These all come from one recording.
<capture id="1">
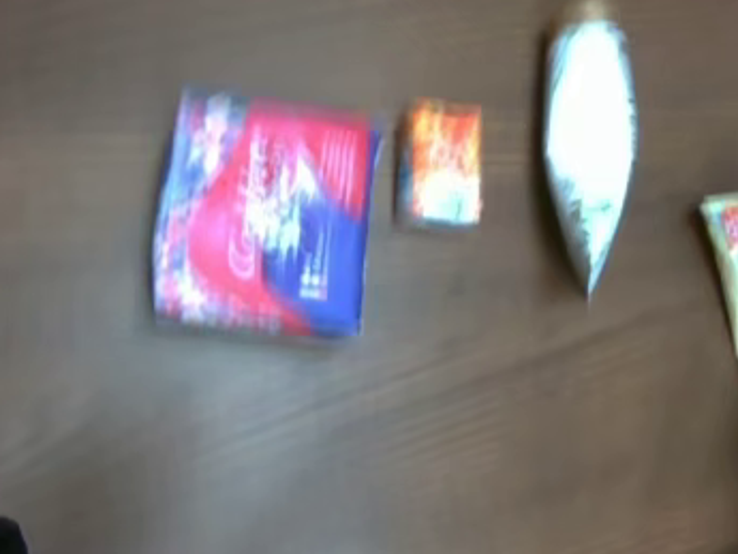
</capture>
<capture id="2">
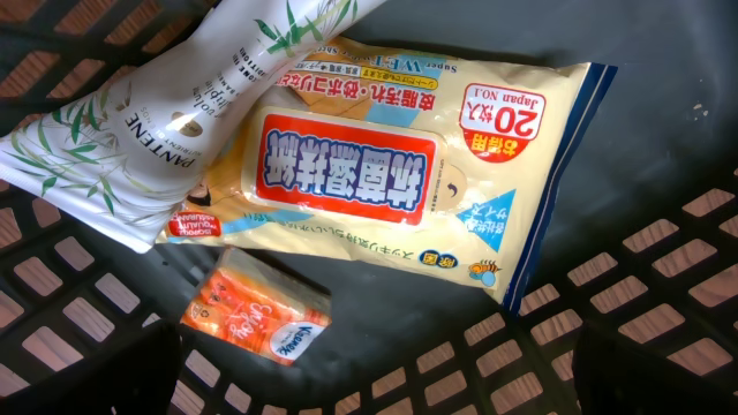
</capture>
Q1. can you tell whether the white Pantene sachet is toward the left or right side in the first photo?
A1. right

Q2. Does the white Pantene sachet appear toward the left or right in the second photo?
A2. left

